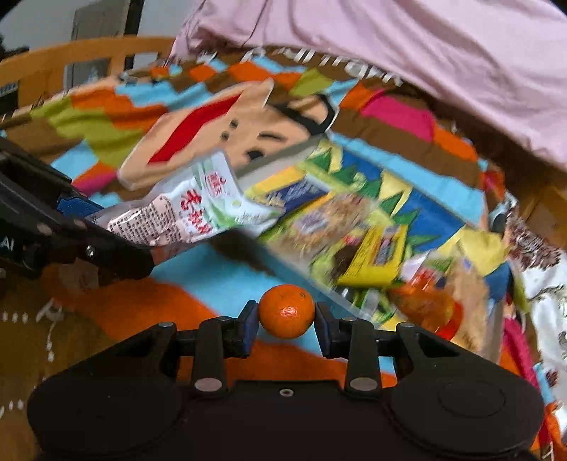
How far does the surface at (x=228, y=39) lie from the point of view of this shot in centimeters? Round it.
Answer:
61 cm
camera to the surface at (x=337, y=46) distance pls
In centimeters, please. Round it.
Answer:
49 cm
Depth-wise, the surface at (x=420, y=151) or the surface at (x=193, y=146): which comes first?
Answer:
The surface at (x=193, y=146)
